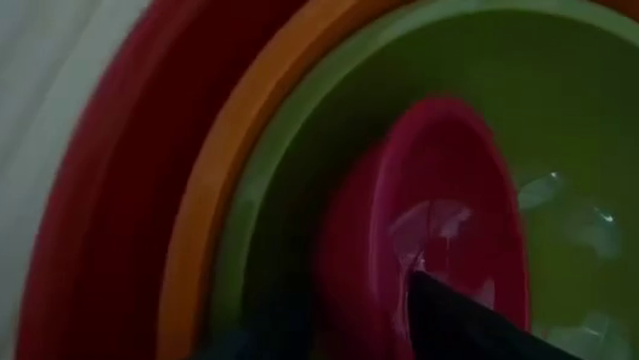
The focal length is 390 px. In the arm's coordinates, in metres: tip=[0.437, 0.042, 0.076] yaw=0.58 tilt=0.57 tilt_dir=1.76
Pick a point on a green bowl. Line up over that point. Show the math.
Green bowl: at (593, 99)
Spot straight below the gripper: (367, 291)
Gap right in the picture ≈ 0.085 m
Gap up in the picture ≈ 0.068 m
Picture right, in the arm's axes = (cos(yaw), sin(yaw)) = (cos(0.58), sin(0.58)) = (0.836, 0.548)
Picture up, in the arm's axes = (-sin(yaw), cos(yaw)) = (-0.548, 0.836)
Move = gap right * picture right + gap up * picture up = 0.085 * (0.836, 0.548) + 0.068 * (-0.548, 0.836) = (0.034, 0.103) m
New position = tip + move = (0.437, 0.042) + (0.034, 0.103) = (0.471, 0.145) m
Length of the move = sqrt(0.034^2 + 0.103^2) = 0.108 m
Lined up already (within 0.02 m)? 0.108 >= 0.02, so no
